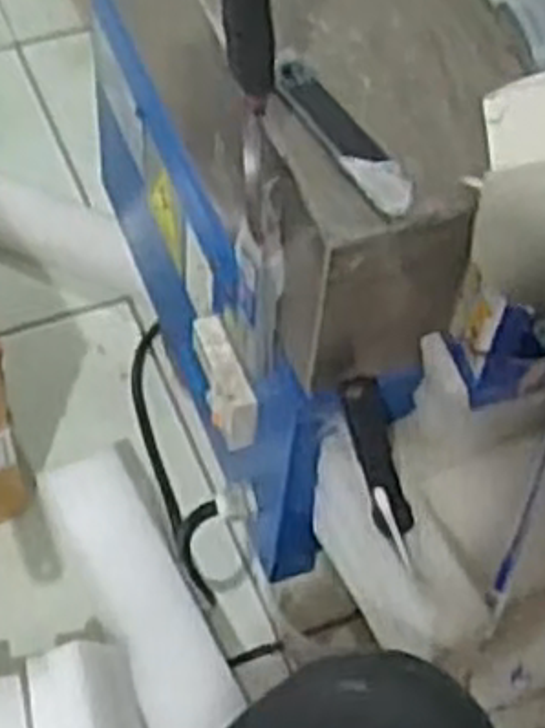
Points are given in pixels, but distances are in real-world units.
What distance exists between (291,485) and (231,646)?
46.2 cm

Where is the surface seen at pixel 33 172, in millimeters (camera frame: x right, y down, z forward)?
(-268, -215, 1399)

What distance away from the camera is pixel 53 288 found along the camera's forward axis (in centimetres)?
132.2

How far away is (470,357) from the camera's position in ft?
1.863

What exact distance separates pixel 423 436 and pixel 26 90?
3.221 ft

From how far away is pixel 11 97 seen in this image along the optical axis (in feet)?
4.788

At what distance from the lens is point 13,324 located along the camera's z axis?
1288 mm

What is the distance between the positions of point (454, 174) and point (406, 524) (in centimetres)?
17.5

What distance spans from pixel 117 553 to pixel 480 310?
0.614 metres

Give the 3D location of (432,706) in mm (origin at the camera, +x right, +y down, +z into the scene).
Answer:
(61, 131, 480)

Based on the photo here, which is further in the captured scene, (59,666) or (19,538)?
(19,538)

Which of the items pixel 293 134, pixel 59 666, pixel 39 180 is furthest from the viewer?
pixel 39 180

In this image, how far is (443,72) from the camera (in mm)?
556

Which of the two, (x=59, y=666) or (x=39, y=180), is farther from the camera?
(x=39, y=180)

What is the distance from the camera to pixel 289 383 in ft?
2.019

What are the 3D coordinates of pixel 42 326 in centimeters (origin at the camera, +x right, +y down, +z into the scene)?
(-23.6, -3.9, 127.8)

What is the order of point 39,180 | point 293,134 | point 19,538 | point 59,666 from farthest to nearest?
point 39,180 → point 19,538 → point 59,666 → point 293,134

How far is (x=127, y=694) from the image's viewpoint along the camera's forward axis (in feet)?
3.284

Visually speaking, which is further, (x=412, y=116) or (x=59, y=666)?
(x=59, y=666)

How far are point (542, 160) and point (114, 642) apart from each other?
2.085ft

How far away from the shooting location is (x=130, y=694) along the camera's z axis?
100.6cm

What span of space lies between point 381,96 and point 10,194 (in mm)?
898

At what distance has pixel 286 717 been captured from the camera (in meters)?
0.491
